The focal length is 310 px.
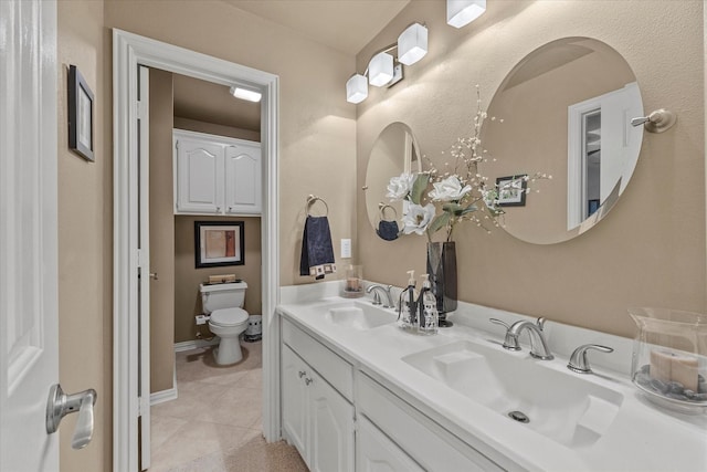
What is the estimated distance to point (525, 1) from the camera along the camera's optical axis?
115 cm

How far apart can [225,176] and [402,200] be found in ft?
7.47

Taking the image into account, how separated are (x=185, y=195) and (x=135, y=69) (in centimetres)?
165

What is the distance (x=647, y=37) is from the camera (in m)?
0.86

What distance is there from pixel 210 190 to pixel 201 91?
3.02ft

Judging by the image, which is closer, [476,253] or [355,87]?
[476,253]

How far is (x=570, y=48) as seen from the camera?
3.35ft

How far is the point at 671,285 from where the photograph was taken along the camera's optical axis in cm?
81

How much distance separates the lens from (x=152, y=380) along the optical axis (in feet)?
7.39

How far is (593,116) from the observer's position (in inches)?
38.1

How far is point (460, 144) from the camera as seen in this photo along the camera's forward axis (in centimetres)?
139

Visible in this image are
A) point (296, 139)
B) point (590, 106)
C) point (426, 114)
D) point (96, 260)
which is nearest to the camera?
point (590, 106)

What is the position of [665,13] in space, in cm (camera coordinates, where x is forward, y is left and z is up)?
(83, -84, 60)

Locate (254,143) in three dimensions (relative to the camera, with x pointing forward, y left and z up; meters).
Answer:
(3.43, 1.10, 1.03)

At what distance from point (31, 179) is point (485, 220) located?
1.32m

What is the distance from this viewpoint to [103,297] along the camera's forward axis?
1.38 meters

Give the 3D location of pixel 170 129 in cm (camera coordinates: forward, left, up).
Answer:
(223, 133, 77)

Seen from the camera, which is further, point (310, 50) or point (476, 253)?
point (310, 50)

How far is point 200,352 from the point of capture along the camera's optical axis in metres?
3.26

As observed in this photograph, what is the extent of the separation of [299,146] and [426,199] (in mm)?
870

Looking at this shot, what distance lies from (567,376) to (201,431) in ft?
6.74

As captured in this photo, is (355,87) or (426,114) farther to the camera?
(355,87)

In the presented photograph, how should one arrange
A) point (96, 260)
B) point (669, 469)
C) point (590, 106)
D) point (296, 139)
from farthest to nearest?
point (296, 139)
point (96, 260)
point (590, 106)
point (669, 469)
